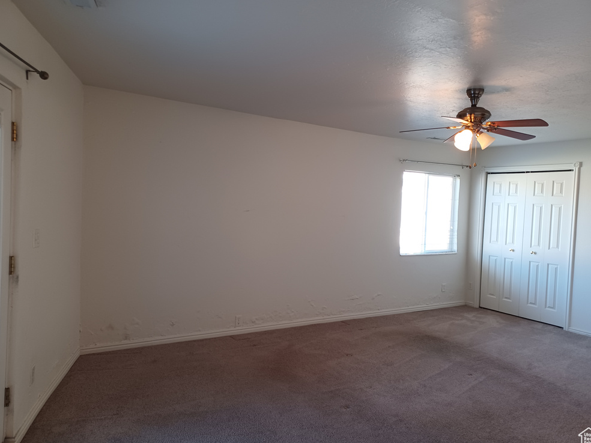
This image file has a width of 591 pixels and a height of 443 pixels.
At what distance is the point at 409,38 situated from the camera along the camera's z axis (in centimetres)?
220

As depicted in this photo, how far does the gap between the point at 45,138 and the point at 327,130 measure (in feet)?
10.1

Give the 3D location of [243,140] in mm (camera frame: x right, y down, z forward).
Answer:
(-572, -895, 4150)

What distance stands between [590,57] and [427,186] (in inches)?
131

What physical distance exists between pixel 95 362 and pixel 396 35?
3.46m

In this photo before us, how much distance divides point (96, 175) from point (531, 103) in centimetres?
401

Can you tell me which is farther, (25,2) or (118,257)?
(118,257)

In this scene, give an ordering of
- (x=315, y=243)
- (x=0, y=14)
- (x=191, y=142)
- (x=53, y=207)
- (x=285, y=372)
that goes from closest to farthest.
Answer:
(x=0, y=14), (x=53, y=207), (x=285, y=372), (x=191, y=142), (x=315, y=243)

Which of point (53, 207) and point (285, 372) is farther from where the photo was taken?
point (285, 372)

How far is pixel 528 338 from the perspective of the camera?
446 centimetres

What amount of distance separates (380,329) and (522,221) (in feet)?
8.81

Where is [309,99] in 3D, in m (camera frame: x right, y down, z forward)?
(0.13, -1.14, 3.53)

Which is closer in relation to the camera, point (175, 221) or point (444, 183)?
point (175, 221)

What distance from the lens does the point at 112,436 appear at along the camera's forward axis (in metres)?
2.31

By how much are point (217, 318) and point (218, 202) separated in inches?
49.4

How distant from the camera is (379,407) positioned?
9.11 ft

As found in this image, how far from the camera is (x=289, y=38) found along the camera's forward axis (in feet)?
7.38

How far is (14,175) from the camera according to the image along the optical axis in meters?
2.13

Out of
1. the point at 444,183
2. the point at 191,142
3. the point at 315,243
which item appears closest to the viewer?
the point at 191,142

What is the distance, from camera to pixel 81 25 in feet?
7.25

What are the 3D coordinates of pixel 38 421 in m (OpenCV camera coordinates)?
(-1.65, 1.28, 2.42)

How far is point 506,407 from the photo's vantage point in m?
2.84

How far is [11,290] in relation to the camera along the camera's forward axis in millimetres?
2139
